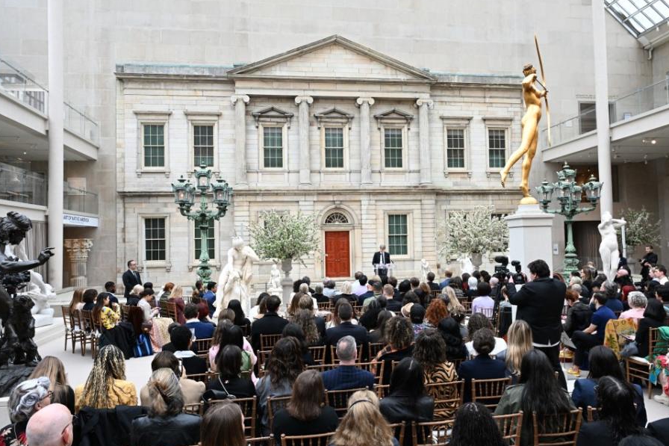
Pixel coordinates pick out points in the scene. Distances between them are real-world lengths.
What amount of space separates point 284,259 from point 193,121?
38.6 feet

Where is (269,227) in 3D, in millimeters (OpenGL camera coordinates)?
(-2276, -155, -19005)

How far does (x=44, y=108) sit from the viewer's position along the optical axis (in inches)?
824

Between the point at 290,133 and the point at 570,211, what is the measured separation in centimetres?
1432

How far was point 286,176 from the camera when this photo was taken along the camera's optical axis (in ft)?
86.5

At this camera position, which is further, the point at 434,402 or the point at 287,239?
the point at 287,239

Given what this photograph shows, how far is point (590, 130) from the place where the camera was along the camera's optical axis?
27334 mm

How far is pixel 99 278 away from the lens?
25467 mm

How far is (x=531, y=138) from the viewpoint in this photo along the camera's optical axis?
39.3 ft

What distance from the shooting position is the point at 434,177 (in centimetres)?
2775

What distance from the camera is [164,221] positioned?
84.4 feet

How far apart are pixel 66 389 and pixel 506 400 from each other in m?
3.52

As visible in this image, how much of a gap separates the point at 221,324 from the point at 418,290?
4.88m

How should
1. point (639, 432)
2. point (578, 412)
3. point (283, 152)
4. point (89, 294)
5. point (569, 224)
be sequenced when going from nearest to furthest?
point (639, 432) < point (578, 412) < point (89, 294) < point (569, 224) < point (283, 152)

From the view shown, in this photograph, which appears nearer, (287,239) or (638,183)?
(287,239)

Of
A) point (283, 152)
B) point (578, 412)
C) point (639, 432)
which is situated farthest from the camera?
point (283, 152)

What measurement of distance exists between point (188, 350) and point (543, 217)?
28.3 ft

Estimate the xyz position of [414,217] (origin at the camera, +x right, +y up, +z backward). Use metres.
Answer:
(3.97, 0.30, -26.74)

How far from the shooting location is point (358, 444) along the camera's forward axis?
3.27m

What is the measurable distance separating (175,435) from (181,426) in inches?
2.7

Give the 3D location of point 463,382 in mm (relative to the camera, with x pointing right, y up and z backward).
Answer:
(1227, -1520, -5102)

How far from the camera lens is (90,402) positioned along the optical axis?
4.48 metres

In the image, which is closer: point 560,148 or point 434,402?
point 434,402
